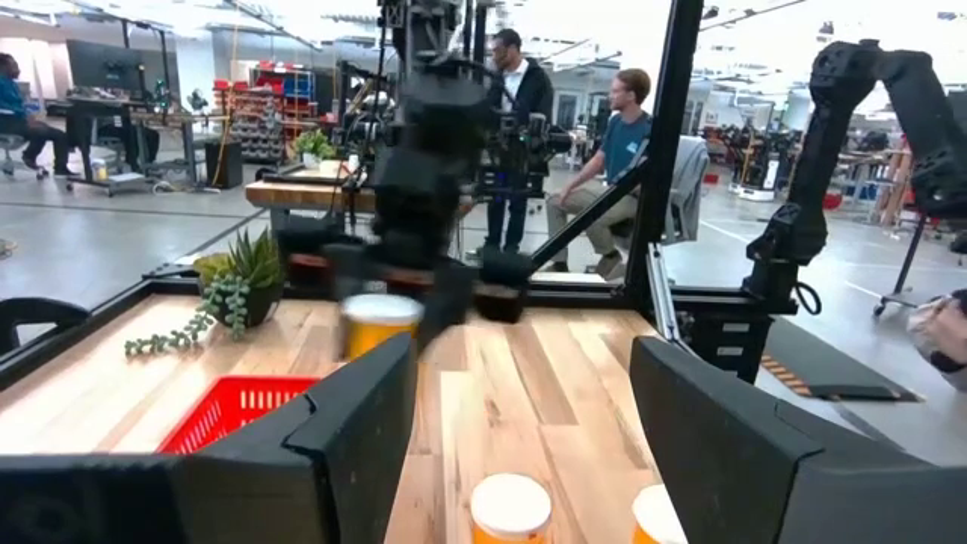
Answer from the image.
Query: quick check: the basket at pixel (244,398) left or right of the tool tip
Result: Left.
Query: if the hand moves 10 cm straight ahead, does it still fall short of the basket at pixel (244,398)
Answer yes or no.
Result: Yes.
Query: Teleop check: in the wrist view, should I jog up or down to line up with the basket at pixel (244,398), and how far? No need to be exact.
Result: 17 cm down.
